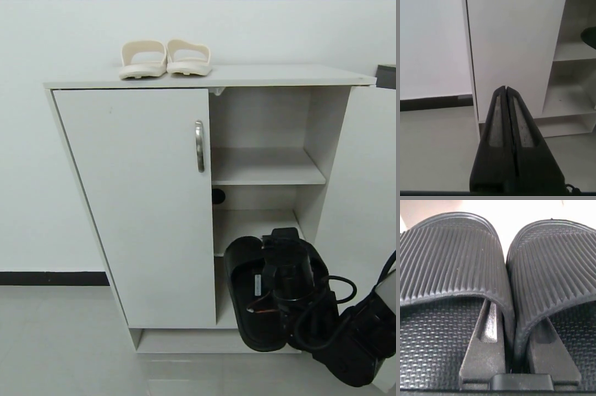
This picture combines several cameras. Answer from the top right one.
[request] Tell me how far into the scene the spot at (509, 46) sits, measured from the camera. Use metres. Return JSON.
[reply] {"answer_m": 0.49}
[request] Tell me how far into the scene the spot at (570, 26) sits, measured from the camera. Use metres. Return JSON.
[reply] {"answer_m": 0.75}
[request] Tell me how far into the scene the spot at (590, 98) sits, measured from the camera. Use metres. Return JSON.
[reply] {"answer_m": 0.73}
